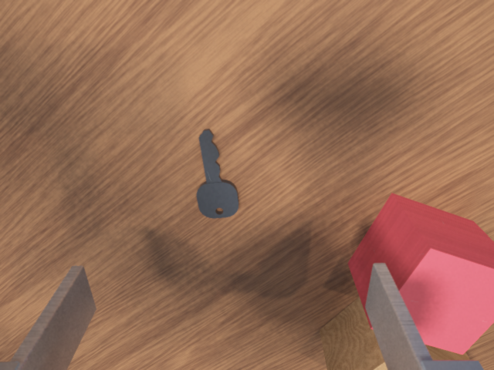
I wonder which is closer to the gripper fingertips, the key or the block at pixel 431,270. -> key
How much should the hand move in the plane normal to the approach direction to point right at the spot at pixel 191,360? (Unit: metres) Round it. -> 0.03 to the left, 0.12 down
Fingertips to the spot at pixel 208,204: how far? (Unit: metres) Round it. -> 0.05
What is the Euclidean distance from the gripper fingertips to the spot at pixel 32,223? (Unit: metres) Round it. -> 0.12
